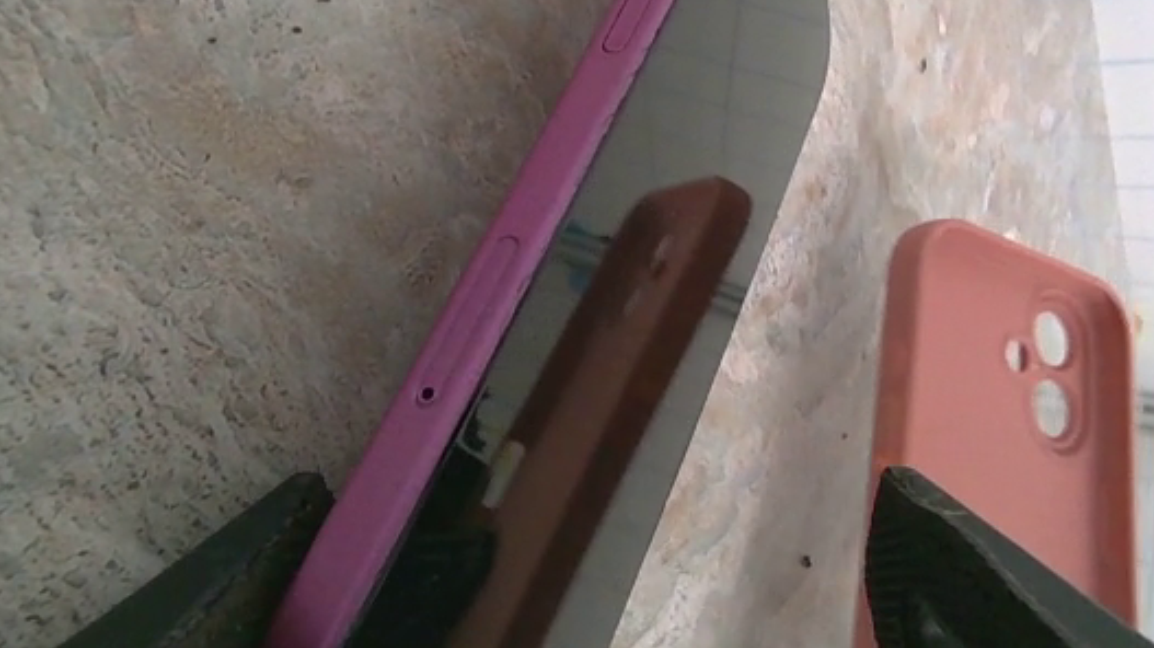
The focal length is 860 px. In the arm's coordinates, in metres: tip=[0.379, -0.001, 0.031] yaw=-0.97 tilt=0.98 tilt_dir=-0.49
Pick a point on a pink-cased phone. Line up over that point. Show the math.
Pink-cased phone: at (340, 574)
Going straight down, the gripper lands at: (546, 501)
Error right in the image ≈ -0.033 m
Error up in the image ≈ 0.005 m (measured in the arm's xy plane; from this camera angle, the point appears below the landing spot)
Image right, in the arm's axes = (cos(yaw), sin(yaw)) = (cos(-0.97), sin(-0.97)) = (0.565, -0.825)
Image up, in the arm's axes = (-sin(yaw), cos(yaw)) = (0.825, 0.565)
Move = error right * image right + error up * image up = -0.033 * (0.565, -0.825) + 0.005 * (0.825, 0.565) = (-0.015, 0.030) m
Target = tip + move = (0.379, -0.001) + (-0.015, 0.030) = (0.364, 0.029) m
Length of the move = sqrt((-0.015)^2 + 0.030^2) = 0.034 m
Lined up before moving (within 0.02 m)? 0.034 >= 0.02, so no
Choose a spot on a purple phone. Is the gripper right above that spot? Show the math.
Purple phone: at (701, 75)
Going straight down, the gripper lands at: (546, 501)
Error right in the image ≈ 0.030 m
Error up in the image ≈ 0.051 m
Image right, in the arm's axes = (cos(yaw), sin(yaw)) = (cos(-0.97), sin(-0.97)) = (0.565, -0.825)
Image up, in the arm's axes = (-sin(yaw), cos(yaw)) = (0.825, 0.565)
Move = error right * image right + error up * image up = 0.030 * (0.565, -0.825) + 0.051 * (0.825, 0.565) = (0.059, 0.004) m
Target = tip + move = (0.379, -0.001) + (0.059, 0.004) = (0.438, 0.003) m
Length of the move = sqrt(0.059^2 + 0.004^2) = 0.059 m
Lined up (within 0.02 m)? 0.059 >= 0.02, so no
